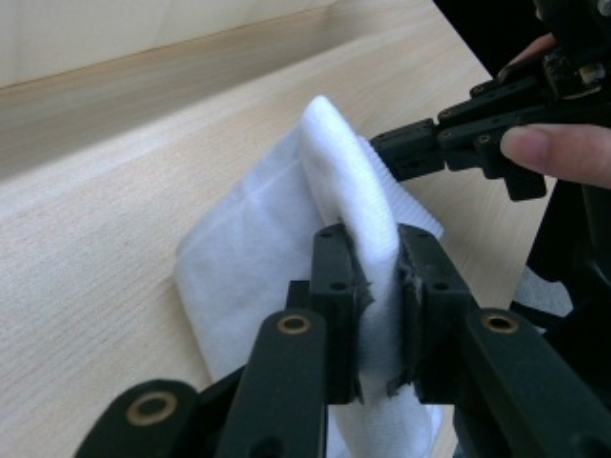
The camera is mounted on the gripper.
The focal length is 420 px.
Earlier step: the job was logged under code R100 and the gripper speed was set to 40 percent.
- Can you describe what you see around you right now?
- My black jaws are closed around a folded piece of white fabric with a ribbed part, lying on a pale wood-grain surface. At the upper right, another black jointed tool reaches toward the fabric, with a person's fingers on it. The area beyond the edge of the surface is mostly dark.
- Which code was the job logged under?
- The job was logged under code R100.
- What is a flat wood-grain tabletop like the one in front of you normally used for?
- It is normally used for putting things on or working at.
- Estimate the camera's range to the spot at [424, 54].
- ~338 mm
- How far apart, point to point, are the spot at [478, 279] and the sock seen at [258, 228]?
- ~181 mm
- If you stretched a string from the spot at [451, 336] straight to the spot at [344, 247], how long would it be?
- ~31 mm
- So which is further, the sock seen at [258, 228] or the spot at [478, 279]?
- the spot at [478, 279]
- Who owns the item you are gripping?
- I can't tell from the photo who owns it.
